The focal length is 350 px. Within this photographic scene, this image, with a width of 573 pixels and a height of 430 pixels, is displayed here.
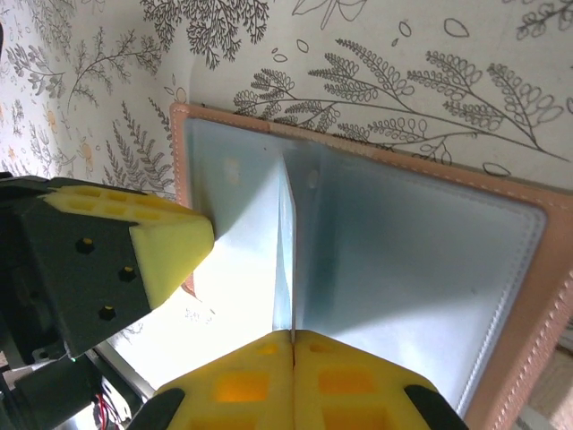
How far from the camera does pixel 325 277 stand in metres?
0.134

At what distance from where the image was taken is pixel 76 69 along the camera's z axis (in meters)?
0.222

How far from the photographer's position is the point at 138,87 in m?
0.183

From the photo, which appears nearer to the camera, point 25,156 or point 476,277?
point 476,277

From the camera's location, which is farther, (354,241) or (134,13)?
(134,13)

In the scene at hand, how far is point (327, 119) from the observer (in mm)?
117

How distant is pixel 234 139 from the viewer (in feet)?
0.477

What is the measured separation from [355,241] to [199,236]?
68 mm

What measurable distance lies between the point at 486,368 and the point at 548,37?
0.295 feet

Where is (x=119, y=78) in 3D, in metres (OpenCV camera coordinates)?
(-0.094, -0.075, 0.192)

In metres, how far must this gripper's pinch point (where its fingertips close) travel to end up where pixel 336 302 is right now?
0.045

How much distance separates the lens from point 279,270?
0.460ft

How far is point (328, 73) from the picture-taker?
112 millimetres

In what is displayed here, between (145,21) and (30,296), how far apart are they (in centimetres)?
13.0

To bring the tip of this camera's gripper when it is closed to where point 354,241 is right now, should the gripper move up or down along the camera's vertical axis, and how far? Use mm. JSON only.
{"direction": "up", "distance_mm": 26}

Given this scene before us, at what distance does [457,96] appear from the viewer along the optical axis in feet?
0.297

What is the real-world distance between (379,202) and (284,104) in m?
0.049

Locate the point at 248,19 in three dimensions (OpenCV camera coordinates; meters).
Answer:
(-0.015, -0.071, 0.126)

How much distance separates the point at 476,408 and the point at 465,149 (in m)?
0.082

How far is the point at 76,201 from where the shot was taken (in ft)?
0.437

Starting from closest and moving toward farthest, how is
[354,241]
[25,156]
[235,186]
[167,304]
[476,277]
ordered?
[476,277] → [354,241] → [235,186] → [167,304] → [25,156]

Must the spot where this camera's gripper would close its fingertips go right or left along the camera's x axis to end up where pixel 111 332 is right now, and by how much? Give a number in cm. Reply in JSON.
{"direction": "left", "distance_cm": 6.9}

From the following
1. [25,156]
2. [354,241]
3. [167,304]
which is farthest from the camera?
[25,156]

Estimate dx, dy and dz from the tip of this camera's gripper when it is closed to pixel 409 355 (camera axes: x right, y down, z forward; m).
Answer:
(0.041, 0.013, 0.027)

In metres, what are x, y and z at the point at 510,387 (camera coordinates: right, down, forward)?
(0.065, 0.051, 0.102)

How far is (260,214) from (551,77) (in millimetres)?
104

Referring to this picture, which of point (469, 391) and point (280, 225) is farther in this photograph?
point (280, 225)
